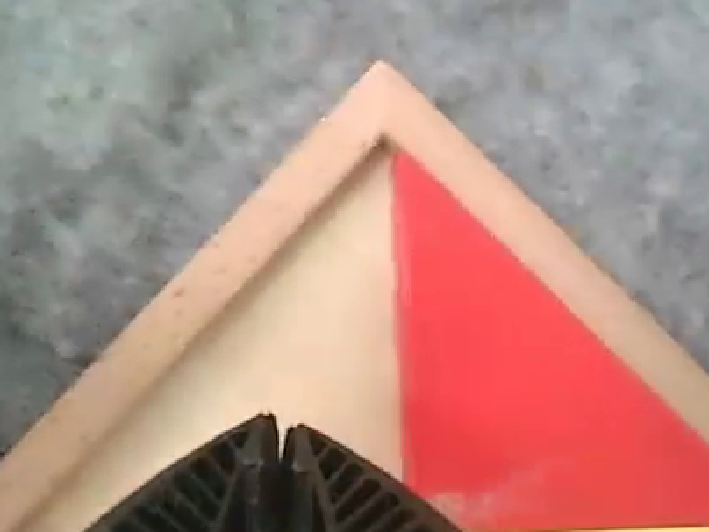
| depth to the point at (508, 218) | 14.6 centimeters |
| the point at (518, 253) depth (from camera) | 14.6 centimeters |
| the point at (88, 7) distance from lens | 14.9 centimeters |
| the point at (469, 208) distance from viewpoint | 14.6 centimeters |
| distance from camera to the point at (583, 171) | 15.7 centimeters |
